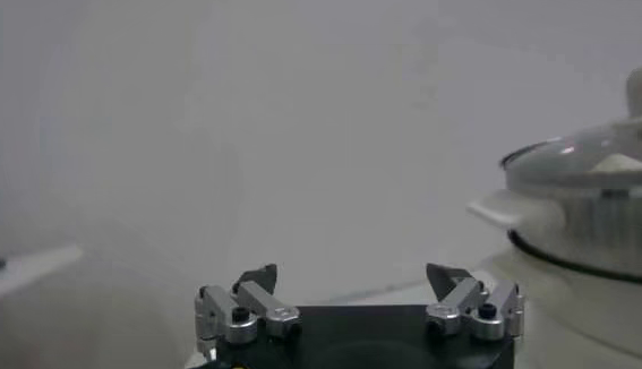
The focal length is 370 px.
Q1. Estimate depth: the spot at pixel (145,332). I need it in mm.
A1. 652

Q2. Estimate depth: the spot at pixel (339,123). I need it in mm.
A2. 617

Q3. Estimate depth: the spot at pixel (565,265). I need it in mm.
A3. 268

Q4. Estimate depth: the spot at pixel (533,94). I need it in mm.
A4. 615

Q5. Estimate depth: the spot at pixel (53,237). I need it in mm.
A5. 630

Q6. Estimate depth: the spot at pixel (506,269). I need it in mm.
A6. 317

